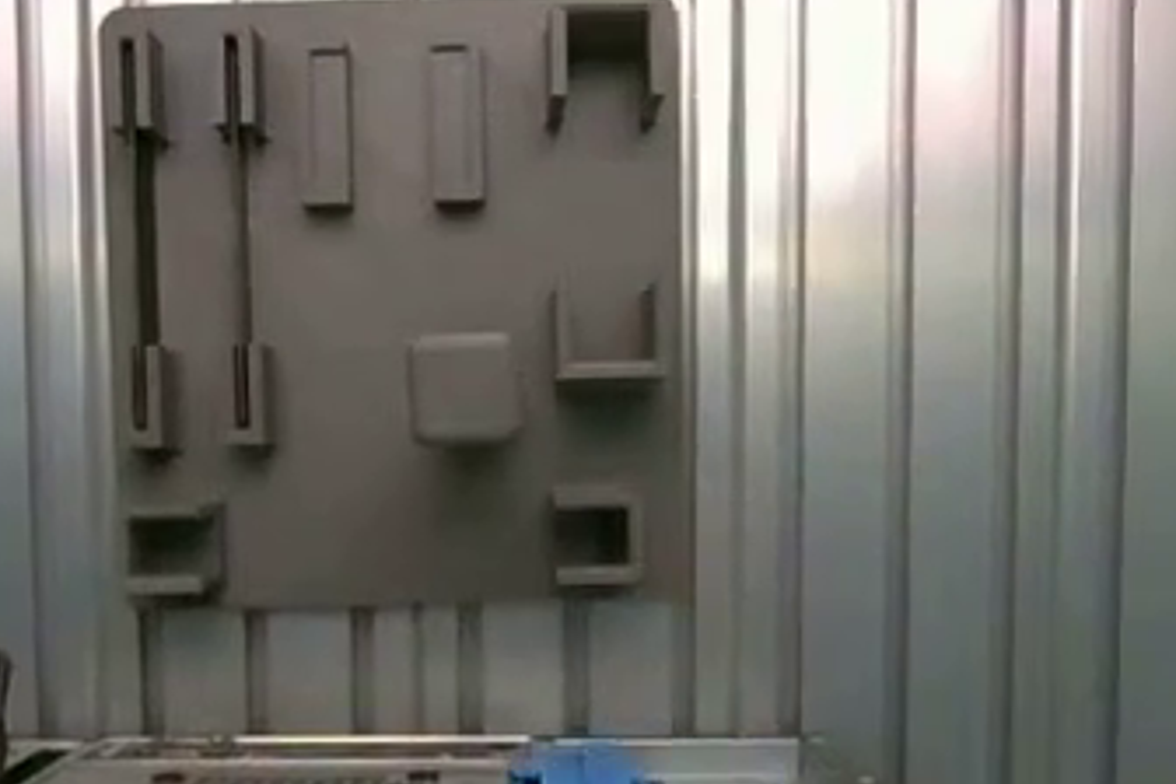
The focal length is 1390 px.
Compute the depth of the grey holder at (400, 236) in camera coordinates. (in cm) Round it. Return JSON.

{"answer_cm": 49}

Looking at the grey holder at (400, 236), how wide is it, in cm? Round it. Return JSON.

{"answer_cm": 20}

